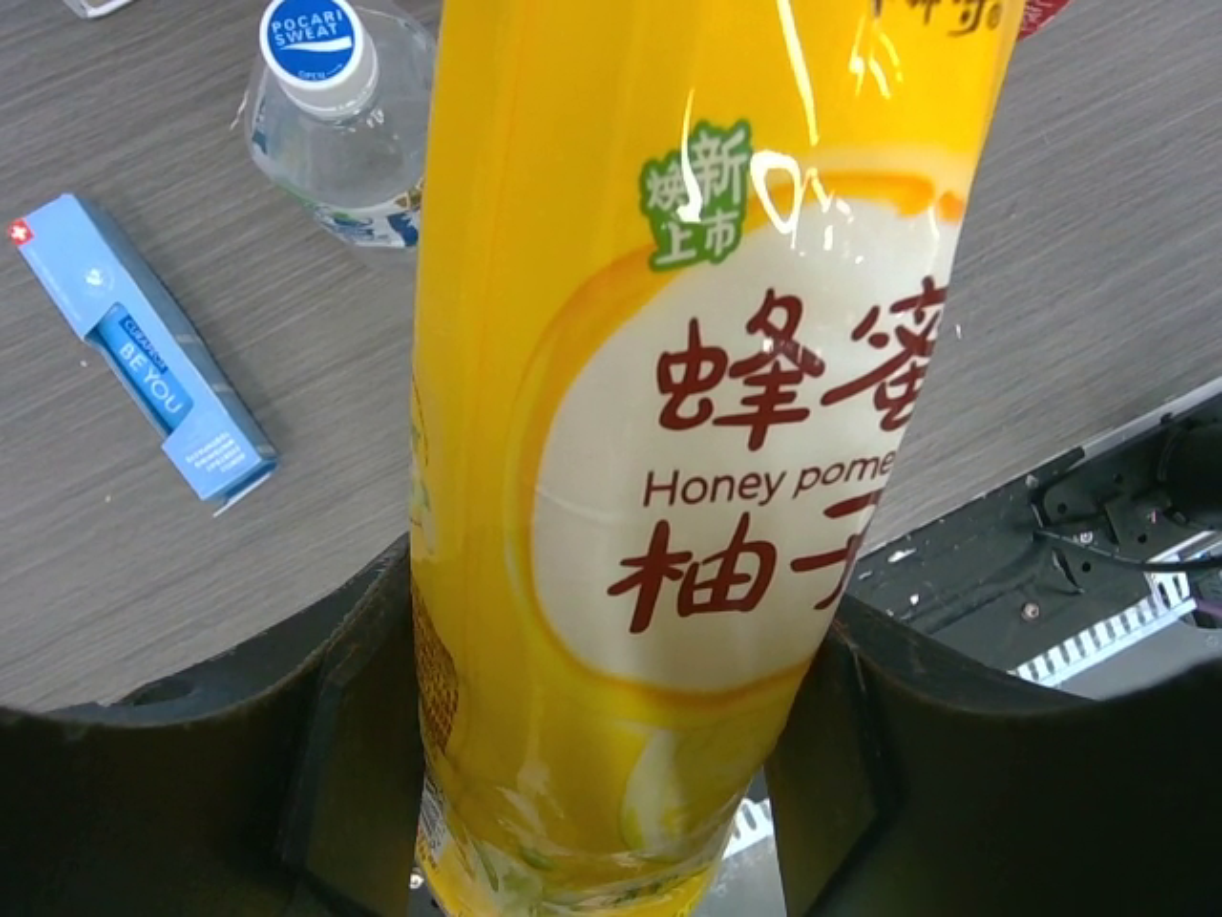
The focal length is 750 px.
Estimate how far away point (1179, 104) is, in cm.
44.8
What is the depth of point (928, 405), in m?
0.444
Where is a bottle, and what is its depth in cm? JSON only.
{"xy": [337, 100], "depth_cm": 22.0}
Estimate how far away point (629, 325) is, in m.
0.061
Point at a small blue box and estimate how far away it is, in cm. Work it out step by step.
Location: (121, 310)
Endpoints: (44, 207), (253, 488)
Apparent size = sqrt((253 - 44)^2 + (488 - 207)^2) = 350 px
Actual size ≈ 16.5 cm
Depth = focal length * actual size / apparent size = 750 * 16.5 / 350 = 35.4 cm
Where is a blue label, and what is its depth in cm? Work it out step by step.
Location: (312, 33)
Endpoints: (268, 41), (354, 41)
Apparent size = 354 - 268 = 86 px
Actual size ≈ 2.4 cm
Depth = focal length * actual size / apparent size = 750 * 2.4 / 86 = 20.9 cm
